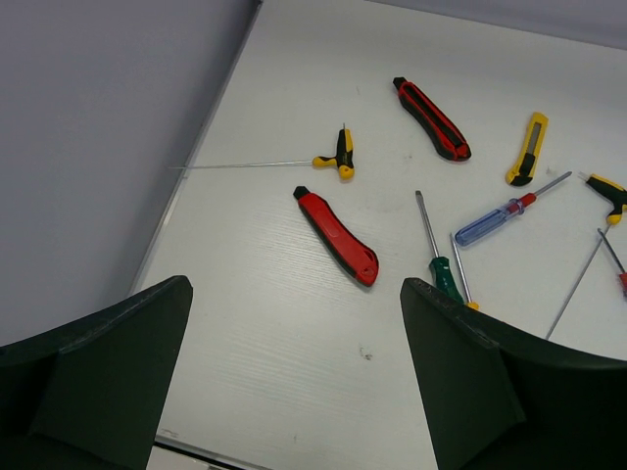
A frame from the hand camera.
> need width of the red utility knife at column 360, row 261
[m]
It measures about 0.032 m.
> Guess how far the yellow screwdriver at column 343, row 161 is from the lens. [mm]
507 mm or so.
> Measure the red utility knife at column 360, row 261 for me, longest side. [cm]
About 15.4 cm, I think.
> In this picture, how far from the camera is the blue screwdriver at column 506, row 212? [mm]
479 mm or so.
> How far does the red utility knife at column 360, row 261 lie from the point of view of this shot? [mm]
It's roughly 453 mm from the lens.
